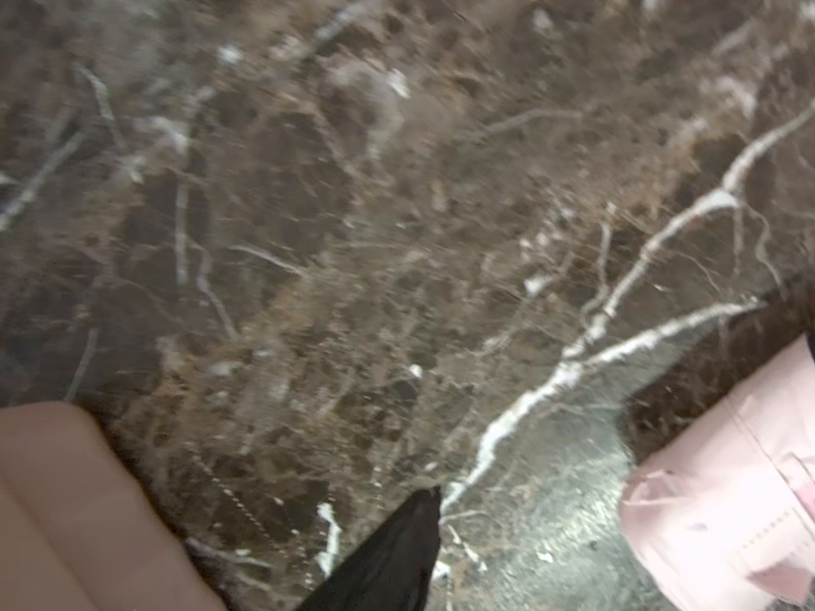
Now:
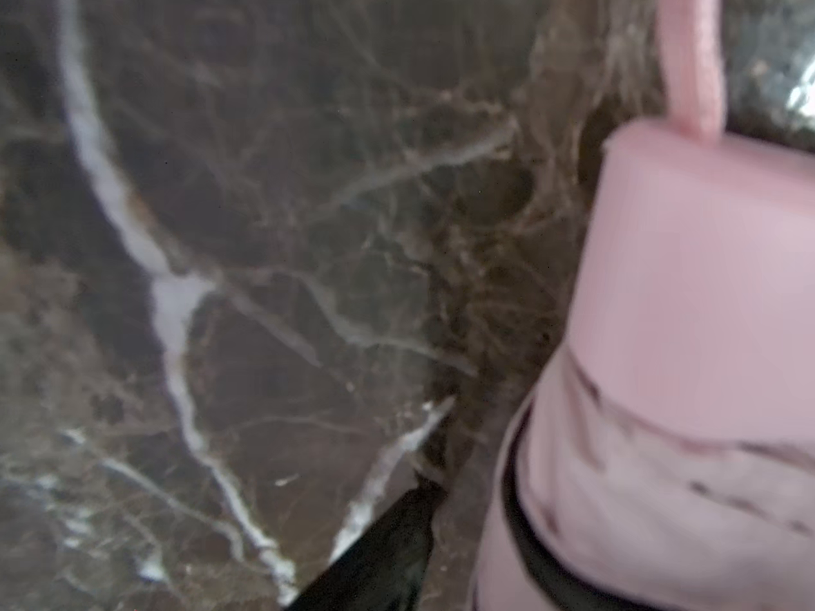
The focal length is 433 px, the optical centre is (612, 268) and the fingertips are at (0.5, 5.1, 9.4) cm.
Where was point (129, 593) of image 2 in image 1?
[501, 287]
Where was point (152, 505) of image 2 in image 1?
[590, 255]
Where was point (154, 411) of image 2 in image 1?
[655, 223]
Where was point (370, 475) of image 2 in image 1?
[697, 312]
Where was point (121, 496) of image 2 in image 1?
[585, 241]
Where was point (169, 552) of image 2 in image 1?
[558, 281]
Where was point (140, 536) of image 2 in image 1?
[559, 264]
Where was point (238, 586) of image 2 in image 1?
[559, 324]
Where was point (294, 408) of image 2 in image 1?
[706, 262]
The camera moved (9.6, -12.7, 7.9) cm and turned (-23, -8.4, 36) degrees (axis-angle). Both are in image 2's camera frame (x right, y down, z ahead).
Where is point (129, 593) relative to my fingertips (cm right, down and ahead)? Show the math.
Same point in image 1: (501, 287)
Lens distortion: small
With the camera's turn undone = (501, 287) rotated by (23, 8.4, -36) degrees = (539, 165)
Shift in y = 165 - 593 = -428 px
Pixels from centre = 165 - 268 = -103 px
Depth = (focal length * move down - pixels from centre * move ahead) / shift = (433 * (-12.7) - (-103) * 7.9) / (-428) = (-5499.1 - (-813.7)) / (-428) = -4685.4 / (-428) = 10.9 cm
Right of the camera ≈ -12.2 cm
Down from the camera ≈ 7.6 cm
From the fingertips = (right, down, depth) - fingertips = (-12.2, 7.6, 10.9) - (0.5, 5.1, 9.4) = (-12.7, 2.5, 1.5) cm
Between the fingers? no
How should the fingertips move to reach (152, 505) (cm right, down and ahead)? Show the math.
Same point in image 1: (590, 255)
Lens distortion: small
With the camera's turn undone = (590, 255) rotated by (23, 8.4, -36) degrees = (590, 78)
Shift in x = 590 - 152 = 438 px
Pixels from centre = 590 - 612 = -22 px
Depth = (focal length * move right - pixels from centre * move ahead) / shift = (433 * 9.6 - (-22) * 7.9) / 438 = (4156.8 - (-173.8)) / 438 = 4330.6 / 438 = 9.9 cm
Right of the camera ≈ -10.6 cm
Down from the camera ≈ 5.0 cm
From the fingertips = (right, down, depth) - fingertips = (-10.6, 5.0, 9.9) - (0.5, 5.1, 9.4) = (-11.1, -0.1, 0.5) cm
Between the fingers? no
